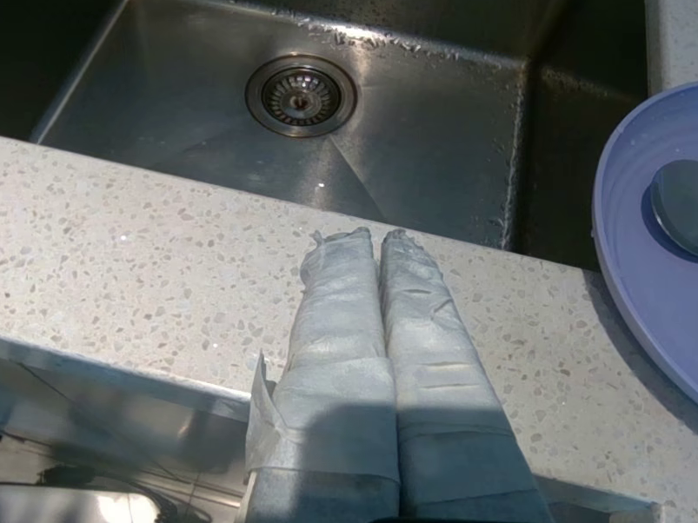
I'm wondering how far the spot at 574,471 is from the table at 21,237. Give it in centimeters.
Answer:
24.3 cm
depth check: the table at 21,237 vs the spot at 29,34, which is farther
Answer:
the spot at 29,34
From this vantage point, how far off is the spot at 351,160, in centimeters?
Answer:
51.0 cm
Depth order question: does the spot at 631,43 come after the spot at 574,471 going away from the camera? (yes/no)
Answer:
yes
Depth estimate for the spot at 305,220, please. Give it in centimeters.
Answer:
24.7 cm
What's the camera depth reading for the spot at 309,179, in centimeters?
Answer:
49.7 cm
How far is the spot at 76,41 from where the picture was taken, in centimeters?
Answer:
55.1 cm
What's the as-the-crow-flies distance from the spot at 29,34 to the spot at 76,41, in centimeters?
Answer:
6.9 cm
